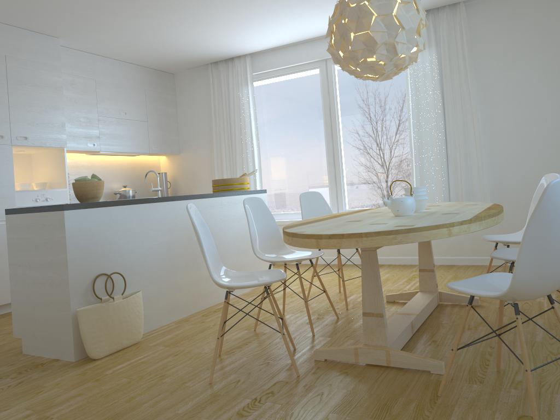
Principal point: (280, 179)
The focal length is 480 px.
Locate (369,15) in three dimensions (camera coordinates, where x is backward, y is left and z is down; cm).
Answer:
(-283, -52, -96)

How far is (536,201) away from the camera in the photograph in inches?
139

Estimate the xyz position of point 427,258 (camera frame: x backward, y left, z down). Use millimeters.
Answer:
(-3576, -1089, 583)

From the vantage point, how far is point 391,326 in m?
2.79

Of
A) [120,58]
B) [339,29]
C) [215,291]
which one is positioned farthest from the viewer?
[120,58]

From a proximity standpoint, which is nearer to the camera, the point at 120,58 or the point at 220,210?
the point at 220,210

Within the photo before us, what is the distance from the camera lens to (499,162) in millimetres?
4884

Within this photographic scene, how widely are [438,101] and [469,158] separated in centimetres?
67

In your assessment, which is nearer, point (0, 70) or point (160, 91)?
point (0, 70)

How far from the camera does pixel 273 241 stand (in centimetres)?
354

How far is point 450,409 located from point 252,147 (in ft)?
15.1

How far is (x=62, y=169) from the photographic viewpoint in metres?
5.08

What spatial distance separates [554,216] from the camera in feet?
5.71

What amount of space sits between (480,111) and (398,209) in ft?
8.87

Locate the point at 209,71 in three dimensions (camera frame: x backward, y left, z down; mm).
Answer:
(-6542, 957, -1454)

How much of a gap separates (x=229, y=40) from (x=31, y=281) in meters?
3.53

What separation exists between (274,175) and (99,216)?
3.32 metres

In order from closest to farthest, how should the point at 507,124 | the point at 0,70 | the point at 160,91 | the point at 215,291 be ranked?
the point at 215,291, the point at 0,70, the point at 507,124, the point at 160,91

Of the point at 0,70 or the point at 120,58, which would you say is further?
the point at 120,58

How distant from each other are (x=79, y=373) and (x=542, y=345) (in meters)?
2.52

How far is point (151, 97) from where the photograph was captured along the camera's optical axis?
649 cm

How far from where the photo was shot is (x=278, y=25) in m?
5.22

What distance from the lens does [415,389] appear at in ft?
7.10
